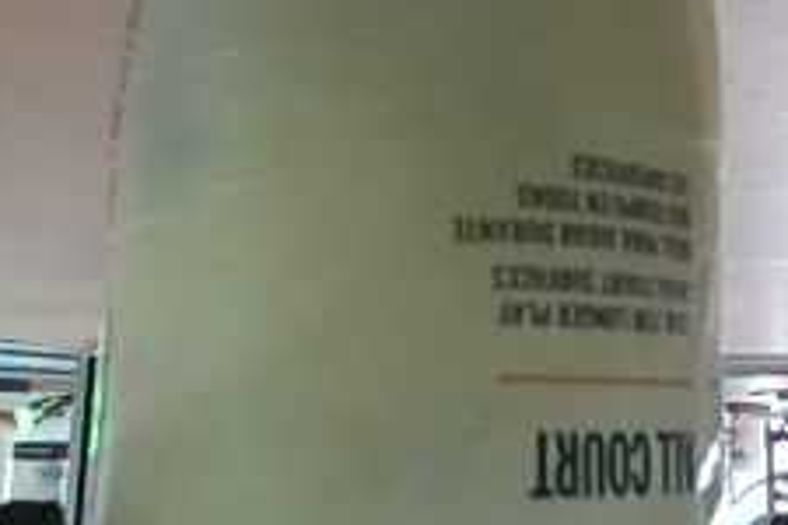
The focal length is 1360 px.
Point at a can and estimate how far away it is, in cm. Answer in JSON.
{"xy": [411, 411], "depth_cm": 12.7}
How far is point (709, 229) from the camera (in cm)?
15.7
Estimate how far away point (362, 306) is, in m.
0.129
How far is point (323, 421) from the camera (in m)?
0.127
